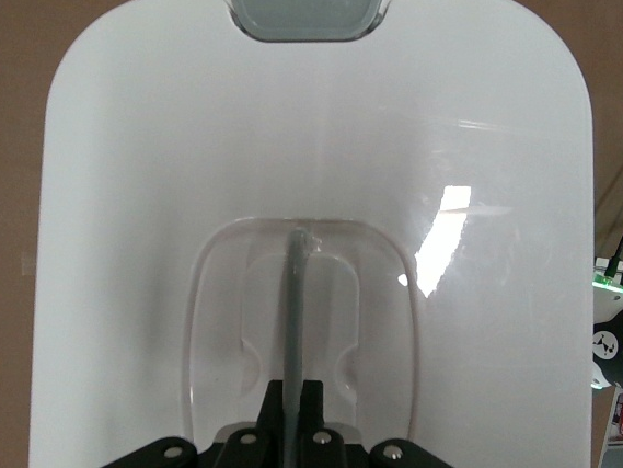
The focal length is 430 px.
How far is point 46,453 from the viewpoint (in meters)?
0.174

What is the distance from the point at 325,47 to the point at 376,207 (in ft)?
0.237

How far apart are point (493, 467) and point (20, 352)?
0.436 meters

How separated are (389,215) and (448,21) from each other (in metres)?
0.085

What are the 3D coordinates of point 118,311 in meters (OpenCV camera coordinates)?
(-0.086, 0.035, 0.190)

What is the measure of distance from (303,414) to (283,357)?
49 mm

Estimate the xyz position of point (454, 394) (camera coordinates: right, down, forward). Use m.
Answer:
(0.063, 0.071, 0.183)

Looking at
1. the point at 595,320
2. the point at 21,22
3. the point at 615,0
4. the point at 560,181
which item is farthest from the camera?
the point at 615,0

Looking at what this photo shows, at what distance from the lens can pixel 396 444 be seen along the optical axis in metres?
0.109

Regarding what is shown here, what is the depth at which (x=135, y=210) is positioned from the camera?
0.192 meters

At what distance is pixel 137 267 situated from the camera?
19.3 cm

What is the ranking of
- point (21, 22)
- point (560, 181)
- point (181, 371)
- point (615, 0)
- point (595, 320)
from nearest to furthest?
point (560, 181) → point (181, 371) → point (21, 22) → point (595, 320) → point (615, 0)

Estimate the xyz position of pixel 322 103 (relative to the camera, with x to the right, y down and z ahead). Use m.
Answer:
(0.005, -0.057, 0.188)

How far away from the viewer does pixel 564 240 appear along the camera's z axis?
0.578 ft

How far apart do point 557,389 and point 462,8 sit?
0.550 feet

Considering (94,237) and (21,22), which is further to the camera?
(21,22)

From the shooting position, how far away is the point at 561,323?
178 millimetres

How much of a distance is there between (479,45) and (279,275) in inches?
5.16

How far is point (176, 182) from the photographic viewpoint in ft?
0.639

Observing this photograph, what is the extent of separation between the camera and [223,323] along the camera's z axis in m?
0.196

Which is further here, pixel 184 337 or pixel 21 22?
pixel 21 22

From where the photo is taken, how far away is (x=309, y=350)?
0.188 m

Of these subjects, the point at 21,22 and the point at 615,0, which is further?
the point at 615,0
